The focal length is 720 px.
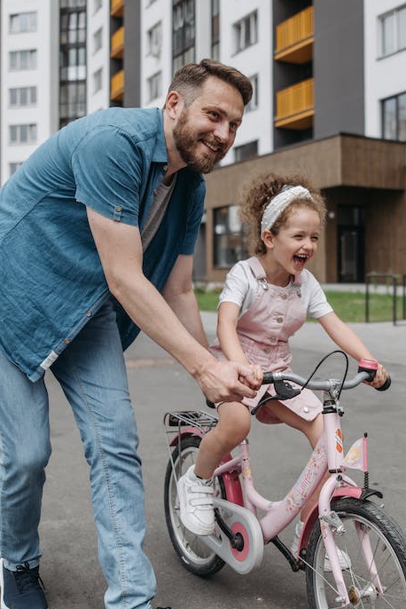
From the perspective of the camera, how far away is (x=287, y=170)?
3205 mm

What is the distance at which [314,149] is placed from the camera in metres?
24.5

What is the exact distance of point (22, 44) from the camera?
198 ft

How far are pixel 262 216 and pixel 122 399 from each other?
100 centimetres

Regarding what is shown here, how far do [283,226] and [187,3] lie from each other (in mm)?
37771

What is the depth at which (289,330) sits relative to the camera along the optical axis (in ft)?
9.92

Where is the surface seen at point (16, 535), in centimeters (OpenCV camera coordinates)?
(-71, 88, 278)

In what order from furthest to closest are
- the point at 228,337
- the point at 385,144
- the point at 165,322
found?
1. the point at 385,144
2. the point at 228,337
3. the point at 165,322

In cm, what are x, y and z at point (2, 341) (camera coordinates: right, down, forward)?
(-72, 13, 261)

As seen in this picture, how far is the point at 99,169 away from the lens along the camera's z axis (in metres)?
2.29

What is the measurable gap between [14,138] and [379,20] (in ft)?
138

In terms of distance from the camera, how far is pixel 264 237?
2.95 metres

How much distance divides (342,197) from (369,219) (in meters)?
1.28

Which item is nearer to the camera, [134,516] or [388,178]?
[134,516]

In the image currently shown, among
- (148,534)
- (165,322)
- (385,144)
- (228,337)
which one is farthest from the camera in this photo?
(385,144)

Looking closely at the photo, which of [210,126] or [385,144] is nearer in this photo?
[210,126]

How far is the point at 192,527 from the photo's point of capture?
2885mm

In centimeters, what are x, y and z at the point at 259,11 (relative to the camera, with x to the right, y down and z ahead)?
(243, -1266, 3106)

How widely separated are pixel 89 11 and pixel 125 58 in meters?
11.7

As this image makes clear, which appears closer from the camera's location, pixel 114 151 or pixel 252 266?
pixel 114 151

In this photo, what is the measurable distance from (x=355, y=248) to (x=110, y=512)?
25.2m

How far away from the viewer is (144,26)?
42608 millimetres

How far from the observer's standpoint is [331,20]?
26788 mm
